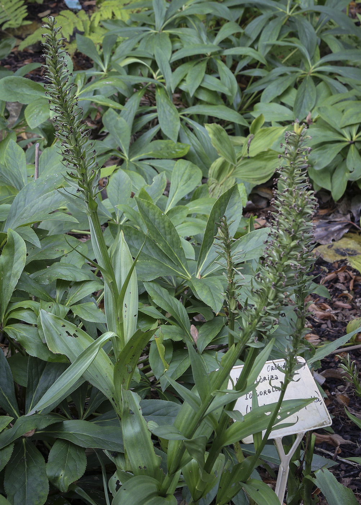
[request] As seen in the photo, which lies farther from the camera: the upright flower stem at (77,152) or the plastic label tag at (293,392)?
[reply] The plastic label tag, I'd say.
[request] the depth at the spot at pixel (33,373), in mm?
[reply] 626 millimeters, roughly.
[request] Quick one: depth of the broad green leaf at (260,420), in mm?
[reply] Its depth is about 500 millimeters.
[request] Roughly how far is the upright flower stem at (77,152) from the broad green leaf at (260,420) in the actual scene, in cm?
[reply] It's about 30.3 centimeters.
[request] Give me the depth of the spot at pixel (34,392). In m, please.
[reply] It's roughly 0.617 meters from the lens.
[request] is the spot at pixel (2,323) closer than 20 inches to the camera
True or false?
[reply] false
